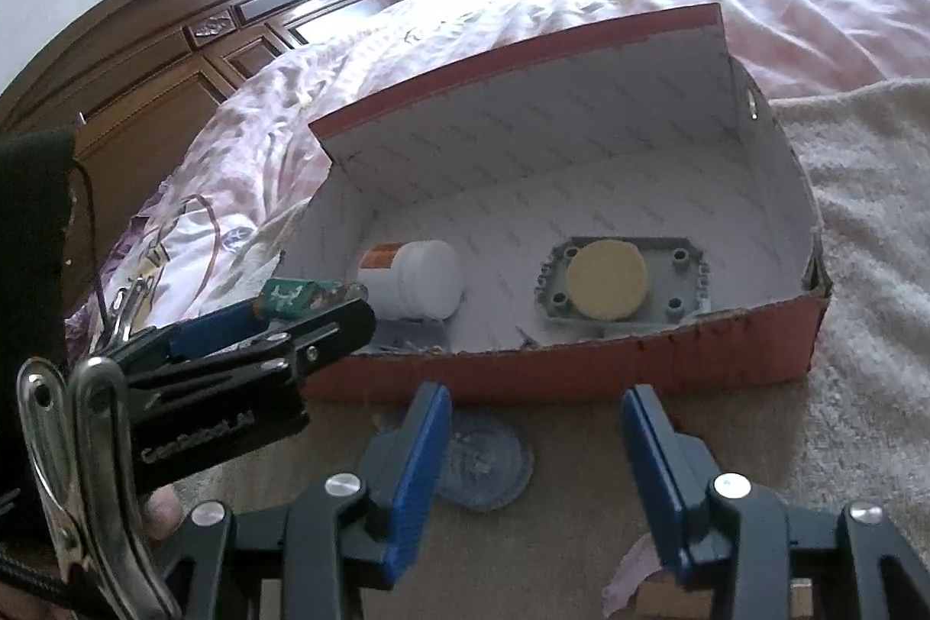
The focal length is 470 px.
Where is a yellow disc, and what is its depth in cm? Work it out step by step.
Location: (605, 279)
Opposite edges: (566, 280), (648, 280)
Apparent span = 648 − 566 = 82 px
Real span ≈ 3.2 cm
Distance = focal length × real span ÷ apparent span = 470 × 3.2 ÷ 82 = 18.3 cm
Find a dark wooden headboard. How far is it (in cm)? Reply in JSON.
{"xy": [189, 58], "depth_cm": 87.4}
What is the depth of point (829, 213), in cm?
19.7
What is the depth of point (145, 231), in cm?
53.1
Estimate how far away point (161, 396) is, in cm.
9.1
